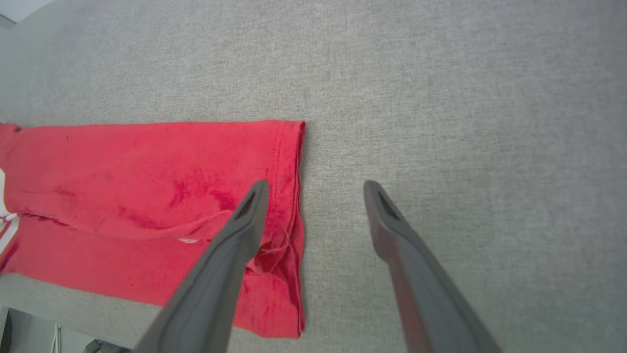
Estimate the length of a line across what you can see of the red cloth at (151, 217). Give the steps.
Real size ≈ 14.7 cm
Opposite edges: (151, 303), (152, 124)
Size in pixels = √((152 − 151)² + (303 − 124)²) = 179 px
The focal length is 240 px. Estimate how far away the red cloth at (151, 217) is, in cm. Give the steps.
Distance = focal length × real size / size in pixels = 240 × 14.7 / 179 = 19.7 cm
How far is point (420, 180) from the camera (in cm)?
14.7
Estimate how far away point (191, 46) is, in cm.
22.2
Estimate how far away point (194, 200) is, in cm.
18.1
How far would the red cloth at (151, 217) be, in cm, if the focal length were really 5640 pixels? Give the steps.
Distance = focal length × real size / size in pixels = 5640 × 14.7 / 179 = 463.2 cm
